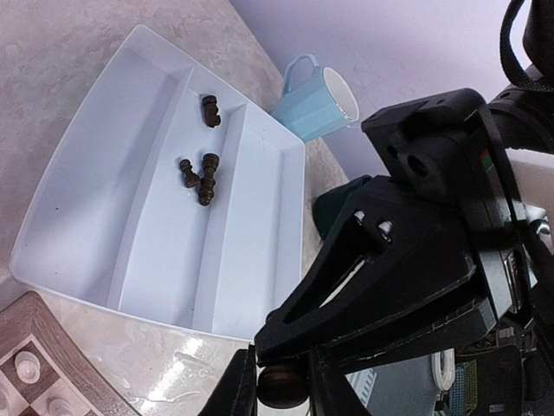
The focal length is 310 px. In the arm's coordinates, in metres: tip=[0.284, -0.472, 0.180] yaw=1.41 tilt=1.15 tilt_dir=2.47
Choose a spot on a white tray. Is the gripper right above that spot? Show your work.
White tray: at (116, 237)
Where the gripper would land: (281, 359)
Offset right in the picture ≈ -0.016 m
Offset up in the picture ≈ 0.085 m
Picture right, in the arm's axes = (cos(yaw), sin(yaw)) = (cos(1.41), sin(1.41)) = (0.160, 0.987)
Picture up, in the arm's axes = (-sin(yaw), cos(yaw)) = (-0.987, 0.160)
Move = offset right × picture right + offset up × picture up = -0.016 × (0.160, 0.987) + 0.085 × (-0.987, 0.160) = (-0.086, -0.002) m
Target = tip + move = (0.284, -0.472) + (-0.086, -0.002) = (0.198, -0.474) m
Length of the move = √((-0.086)² + (-0.002)²) = 0.086 m
Lined up (within 0.02 m)? 0.086 ≥ 0.02, so no
